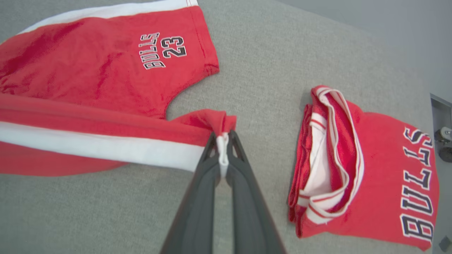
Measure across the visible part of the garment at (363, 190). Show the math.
True size ≈ 15.4 cm
Edge pixels: (358, 236), (374, 112)
Size in pixels = √((374 - 358)² + (236 - 112)²) = 125 px
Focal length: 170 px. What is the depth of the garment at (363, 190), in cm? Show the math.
Distance = focal length × true size / size in pixels = 170 × 15.4 / 125 = 20.9 cm
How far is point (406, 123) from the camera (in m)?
0.254
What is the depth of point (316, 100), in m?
0.214
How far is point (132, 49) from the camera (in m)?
0.235
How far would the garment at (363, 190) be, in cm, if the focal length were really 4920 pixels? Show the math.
Distance = focal length × true size / size in pixels = 4920 × 15.4 / 125 = 606.1 cm
